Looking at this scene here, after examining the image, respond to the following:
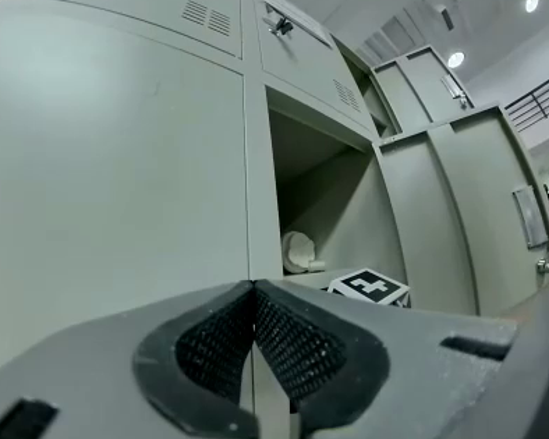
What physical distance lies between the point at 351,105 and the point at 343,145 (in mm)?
85

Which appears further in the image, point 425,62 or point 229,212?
point 425,62

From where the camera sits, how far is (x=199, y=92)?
0.15 m

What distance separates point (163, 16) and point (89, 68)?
0.417 feet

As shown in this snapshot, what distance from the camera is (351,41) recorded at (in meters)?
1.20

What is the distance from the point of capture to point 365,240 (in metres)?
0.39

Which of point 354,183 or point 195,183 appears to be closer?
point 195,183

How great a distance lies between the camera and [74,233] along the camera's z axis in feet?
0.28

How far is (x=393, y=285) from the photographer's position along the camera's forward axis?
0.741 ft

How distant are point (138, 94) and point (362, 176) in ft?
1.29

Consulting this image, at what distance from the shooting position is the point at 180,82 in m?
0.14

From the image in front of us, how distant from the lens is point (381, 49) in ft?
10.82

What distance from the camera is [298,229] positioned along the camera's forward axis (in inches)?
21.10

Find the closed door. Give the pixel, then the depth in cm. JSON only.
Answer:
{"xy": [81, 187], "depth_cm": 8.9}

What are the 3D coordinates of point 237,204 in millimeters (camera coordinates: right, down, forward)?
(-27, -11, 153)

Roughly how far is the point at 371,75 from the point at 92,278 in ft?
3.03

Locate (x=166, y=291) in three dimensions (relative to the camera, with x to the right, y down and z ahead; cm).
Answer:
(-5.9, 4.3, 10.9)

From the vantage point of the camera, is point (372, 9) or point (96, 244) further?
point (372, 9)
